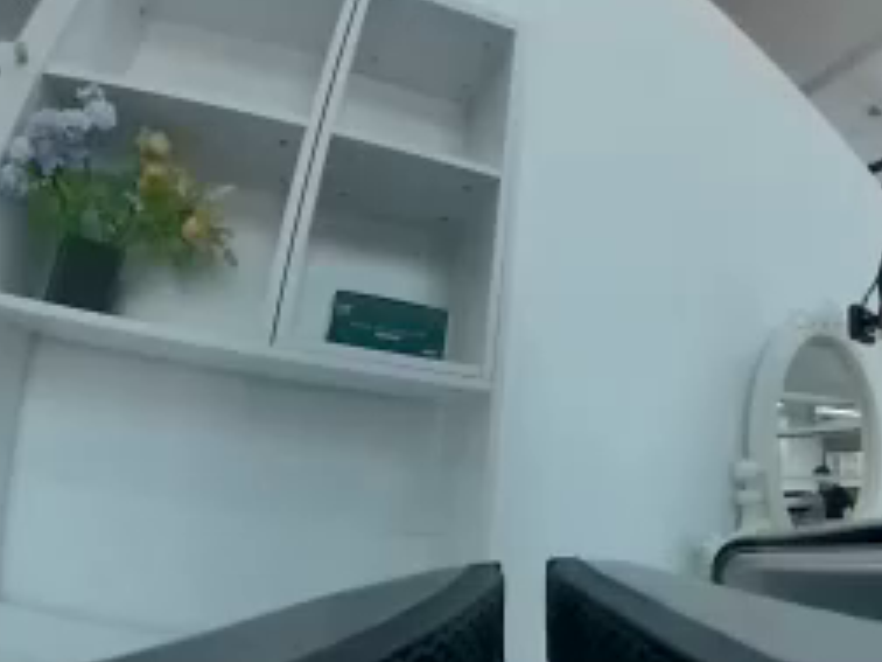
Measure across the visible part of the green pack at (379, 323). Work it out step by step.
Actual size ≈ 15.6 cm
Opposite edges: (332, 316), (446, 333)
Apparent size = sqrt((446 - 332)^2 + (333 - 316)^2) = 115 px
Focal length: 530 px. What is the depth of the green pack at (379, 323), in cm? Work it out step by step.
Depth = focal length * actual size / apparent size = 530 * 15.6 / 115 = 71.9 cm
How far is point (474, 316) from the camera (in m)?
0.79
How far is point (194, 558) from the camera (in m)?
0.71
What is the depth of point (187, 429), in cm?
75.4
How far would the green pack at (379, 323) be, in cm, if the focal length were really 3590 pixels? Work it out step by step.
Depth = focal length * actual size / apparent size = 3590 * 15.6 / 115 = 487.0 cm
